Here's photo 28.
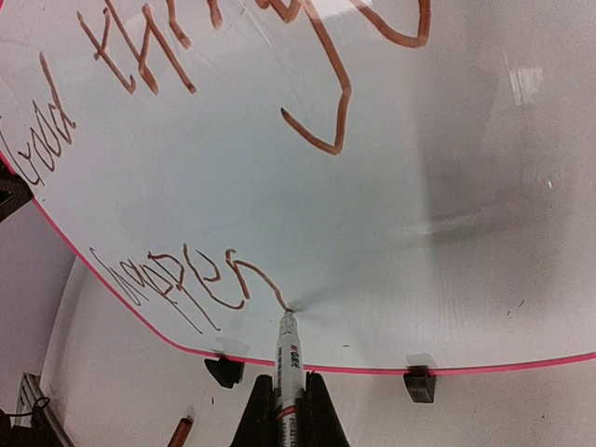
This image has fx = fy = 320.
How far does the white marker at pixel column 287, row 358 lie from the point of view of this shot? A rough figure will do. 108 mm
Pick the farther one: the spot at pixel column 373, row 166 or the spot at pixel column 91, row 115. the spot at pixel column 91, row 115
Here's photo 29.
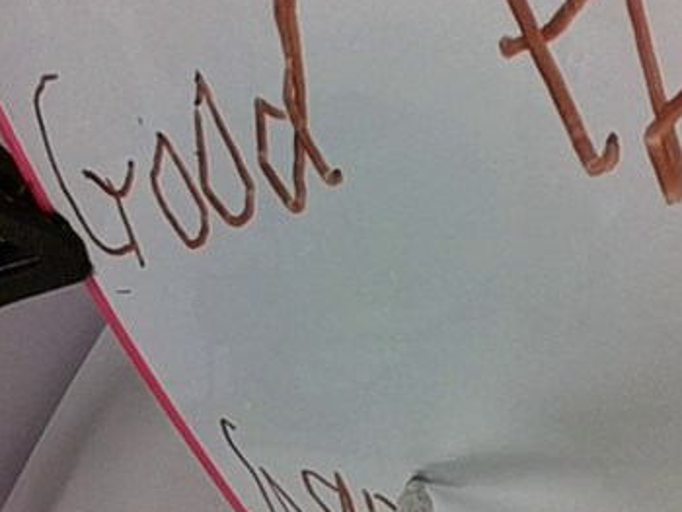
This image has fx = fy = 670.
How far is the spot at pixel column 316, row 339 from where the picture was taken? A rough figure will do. 151 mm
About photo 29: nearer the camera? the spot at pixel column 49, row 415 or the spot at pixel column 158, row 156 the spot at pixel column 158, row 156
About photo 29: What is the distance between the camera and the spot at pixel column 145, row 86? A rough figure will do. 140 mm
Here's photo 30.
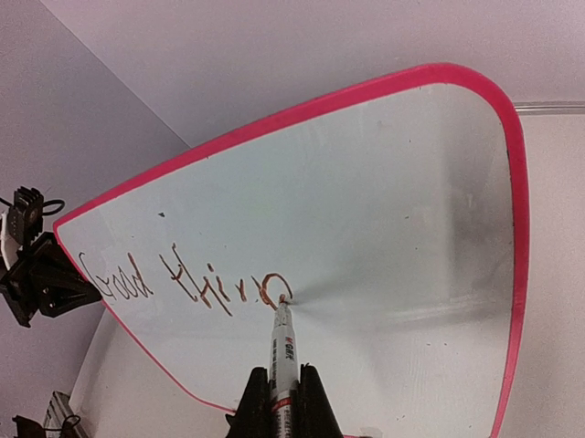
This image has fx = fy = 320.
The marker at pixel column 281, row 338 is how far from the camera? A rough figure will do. 110 mm
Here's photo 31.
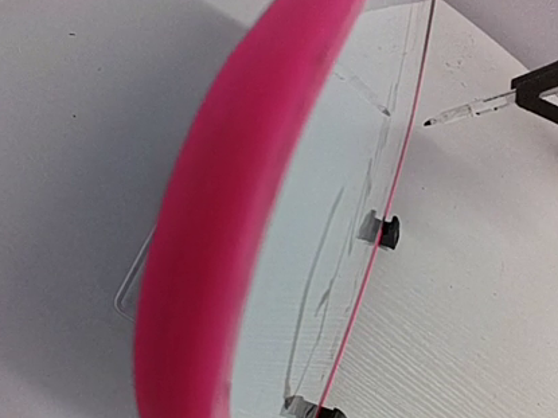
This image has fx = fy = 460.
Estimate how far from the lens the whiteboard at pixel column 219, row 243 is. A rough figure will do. 51 mm
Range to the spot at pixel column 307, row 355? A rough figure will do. 303 mm
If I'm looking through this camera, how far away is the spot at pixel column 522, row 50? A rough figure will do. 621 mm
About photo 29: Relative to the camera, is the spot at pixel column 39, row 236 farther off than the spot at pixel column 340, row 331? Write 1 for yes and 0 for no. 1
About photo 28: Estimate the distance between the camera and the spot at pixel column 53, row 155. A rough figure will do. 143 mm
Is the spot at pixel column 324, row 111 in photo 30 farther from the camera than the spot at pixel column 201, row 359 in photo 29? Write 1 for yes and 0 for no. 0
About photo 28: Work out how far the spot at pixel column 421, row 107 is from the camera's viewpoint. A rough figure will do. 78 mm
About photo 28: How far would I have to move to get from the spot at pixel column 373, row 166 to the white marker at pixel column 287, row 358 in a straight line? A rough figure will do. 72 mm
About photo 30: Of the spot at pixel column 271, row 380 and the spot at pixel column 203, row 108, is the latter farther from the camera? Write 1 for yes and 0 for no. 1
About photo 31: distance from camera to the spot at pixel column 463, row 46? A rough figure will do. 563 mm
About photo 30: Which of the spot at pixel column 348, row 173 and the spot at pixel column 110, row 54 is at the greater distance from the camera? the spot at pixel column 110, row 54
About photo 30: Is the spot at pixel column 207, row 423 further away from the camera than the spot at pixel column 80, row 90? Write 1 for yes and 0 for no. 0
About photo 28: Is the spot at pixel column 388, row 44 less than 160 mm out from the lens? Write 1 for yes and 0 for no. 1
